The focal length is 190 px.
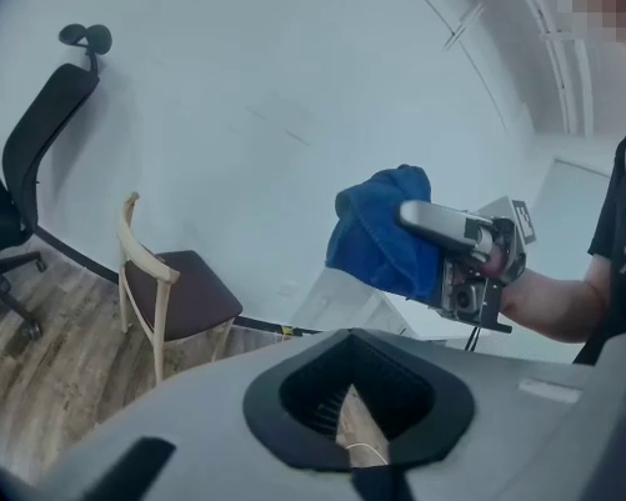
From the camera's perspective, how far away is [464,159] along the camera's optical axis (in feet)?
2.656

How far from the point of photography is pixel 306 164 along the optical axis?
74.8 cm

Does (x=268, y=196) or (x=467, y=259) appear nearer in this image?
(x=467, y=259)

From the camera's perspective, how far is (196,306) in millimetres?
623

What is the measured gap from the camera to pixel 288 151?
2.338 feet

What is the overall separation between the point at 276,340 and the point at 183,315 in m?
0.735

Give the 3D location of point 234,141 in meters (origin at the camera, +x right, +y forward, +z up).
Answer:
(-0.320, 0.664, 0.418)

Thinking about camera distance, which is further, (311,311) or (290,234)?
(311,311)

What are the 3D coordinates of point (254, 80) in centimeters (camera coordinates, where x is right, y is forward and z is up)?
(-24.7, 55.9, 63.2)

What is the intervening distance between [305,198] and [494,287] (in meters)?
0.770

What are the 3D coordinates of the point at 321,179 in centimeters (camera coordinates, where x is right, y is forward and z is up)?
(3.3, 78.9, 31.1)

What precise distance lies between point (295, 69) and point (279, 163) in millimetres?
382

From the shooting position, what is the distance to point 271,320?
1162 mm

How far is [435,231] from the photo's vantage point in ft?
0.425

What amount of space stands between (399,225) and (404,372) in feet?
0.352

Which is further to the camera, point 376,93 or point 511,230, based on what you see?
point 376,93

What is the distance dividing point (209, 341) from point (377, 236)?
1125 mm

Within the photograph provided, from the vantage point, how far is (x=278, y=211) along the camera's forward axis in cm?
83.4

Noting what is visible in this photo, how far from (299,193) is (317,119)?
0.318m

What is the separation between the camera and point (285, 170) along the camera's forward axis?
74.9cm

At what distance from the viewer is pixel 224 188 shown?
0.747 m
